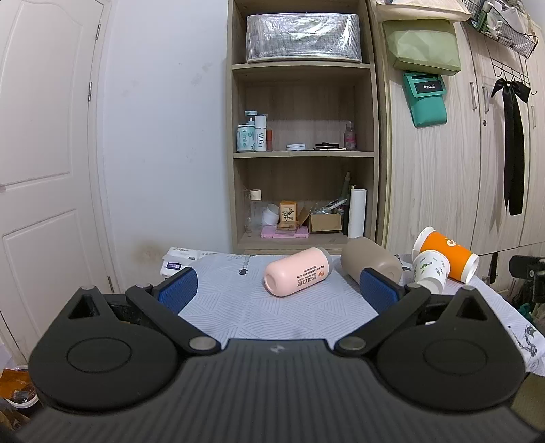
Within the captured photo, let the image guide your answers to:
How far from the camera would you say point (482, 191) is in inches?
27.47

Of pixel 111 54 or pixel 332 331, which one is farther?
pixel 111 54

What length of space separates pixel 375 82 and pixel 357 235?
541mm

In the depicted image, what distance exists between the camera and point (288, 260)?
0.406 metres

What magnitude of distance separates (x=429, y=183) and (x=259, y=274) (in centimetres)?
61.6

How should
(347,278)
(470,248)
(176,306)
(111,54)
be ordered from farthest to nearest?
(111,54) > (470,248) > (347,278) > (176,306)

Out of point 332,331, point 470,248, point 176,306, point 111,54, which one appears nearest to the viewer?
point 176,306

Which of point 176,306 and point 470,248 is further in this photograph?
point 470,248

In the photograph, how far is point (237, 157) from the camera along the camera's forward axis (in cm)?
80.1

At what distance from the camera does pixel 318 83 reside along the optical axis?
95.1 cm

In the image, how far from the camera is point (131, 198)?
47.85 inches

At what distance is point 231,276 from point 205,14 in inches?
50.09

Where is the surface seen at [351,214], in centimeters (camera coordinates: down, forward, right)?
(1.7, 88.7, 27.0)

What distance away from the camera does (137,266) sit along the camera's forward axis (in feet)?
4.292

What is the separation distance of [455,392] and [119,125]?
1489 millimetres

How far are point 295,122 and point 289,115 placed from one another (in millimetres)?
41

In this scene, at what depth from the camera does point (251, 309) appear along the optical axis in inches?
14.45

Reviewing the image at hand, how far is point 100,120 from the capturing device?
1103mm

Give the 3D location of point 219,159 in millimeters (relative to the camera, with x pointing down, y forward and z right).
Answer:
(-236, 1152, -261)

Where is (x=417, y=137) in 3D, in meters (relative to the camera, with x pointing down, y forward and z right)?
(-0.226, 0.684, 0.441)

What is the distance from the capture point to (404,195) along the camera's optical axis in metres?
0.729

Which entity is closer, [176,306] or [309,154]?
[176,306]

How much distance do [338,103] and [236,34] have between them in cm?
50.7
